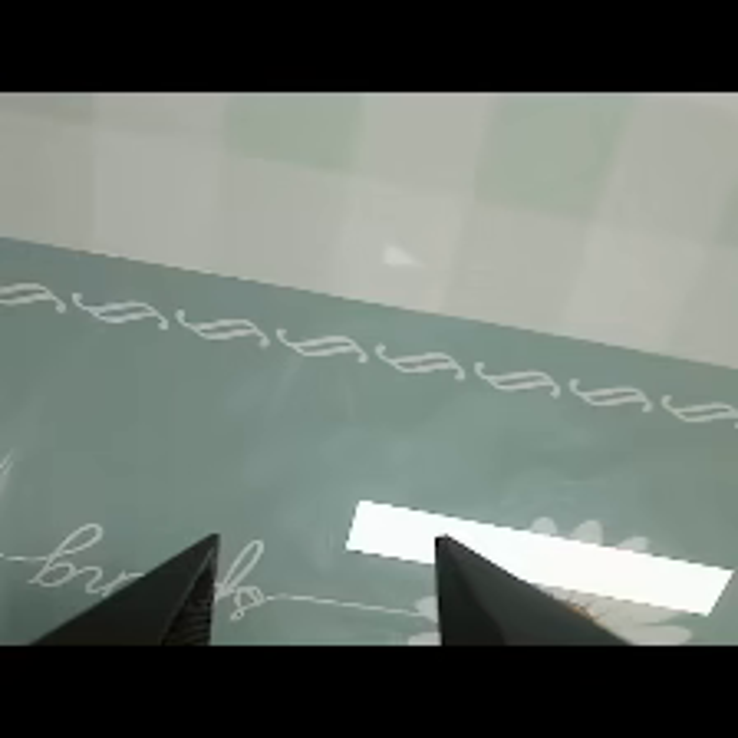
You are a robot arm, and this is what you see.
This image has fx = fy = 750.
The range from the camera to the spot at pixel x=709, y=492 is 31 cm.
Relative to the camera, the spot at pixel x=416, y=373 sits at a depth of 29 cm.
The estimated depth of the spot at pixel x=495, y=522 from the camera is 32 cm.
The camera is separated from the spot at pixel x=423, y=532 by 32 cm.
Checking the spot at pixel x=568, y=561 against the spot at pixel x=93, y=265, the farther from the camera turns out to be the spot at pixel x=568, y=561.
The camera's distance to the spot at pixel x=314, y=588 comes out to 33 cm.
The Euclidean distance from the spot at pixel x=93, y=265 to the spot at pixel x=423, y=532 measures 17 cm.
